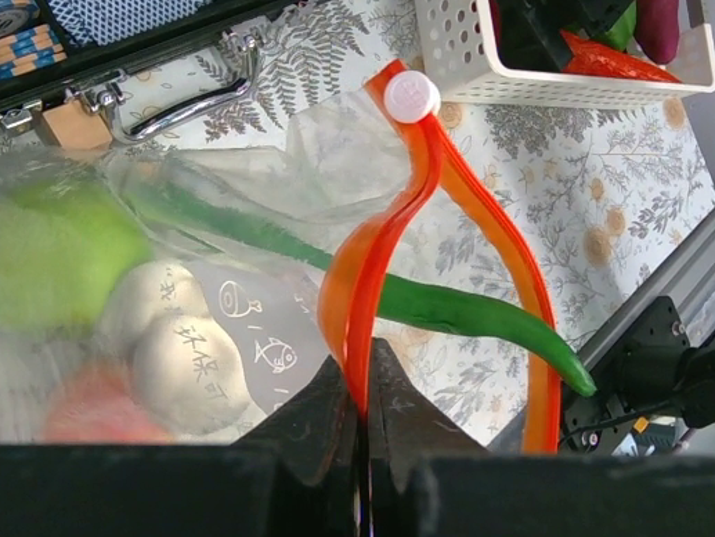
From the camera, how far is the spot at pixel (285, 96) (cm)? 40.2 cm
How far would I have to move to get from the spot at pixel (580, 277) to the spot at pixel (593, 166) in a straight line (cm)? 11.1 cm
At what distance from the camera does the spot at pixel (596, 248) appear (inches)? 21.8 in
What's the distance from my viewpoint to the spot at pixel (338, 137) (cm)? 40.7 cm
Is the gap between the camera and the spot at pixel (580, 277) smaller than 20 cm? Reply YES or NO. NO
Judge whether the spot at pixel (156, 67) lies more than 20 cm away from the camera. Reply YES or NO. YES
